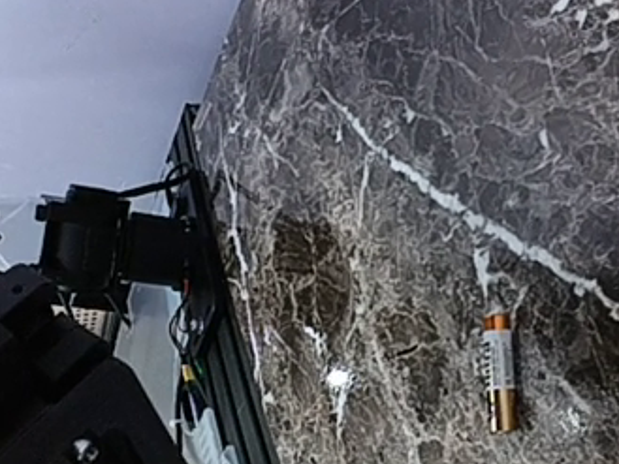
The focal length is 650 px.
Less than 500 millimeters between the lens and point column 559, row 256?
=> yes
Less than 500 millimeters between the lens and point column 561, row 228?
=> yes
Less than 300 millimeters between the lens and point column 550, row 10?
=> yes
